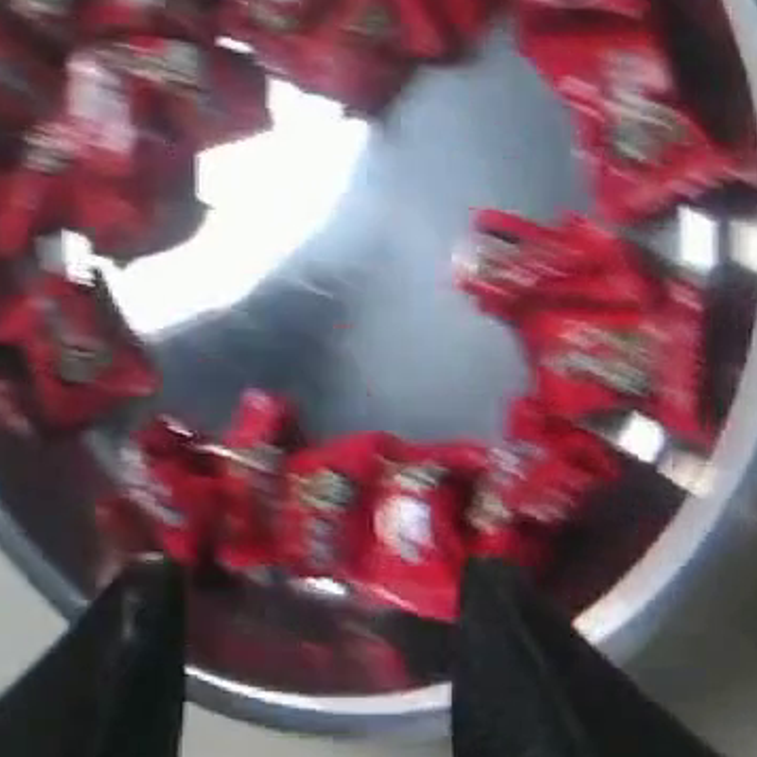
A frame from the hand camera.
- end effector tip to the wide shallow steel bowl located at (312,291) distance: 16.3 centimeters
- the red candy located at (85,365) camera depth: 28.7 centimeters
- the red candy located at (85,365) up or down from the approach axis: down
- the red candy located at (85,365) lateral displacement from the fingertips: 6.5 centimeters left
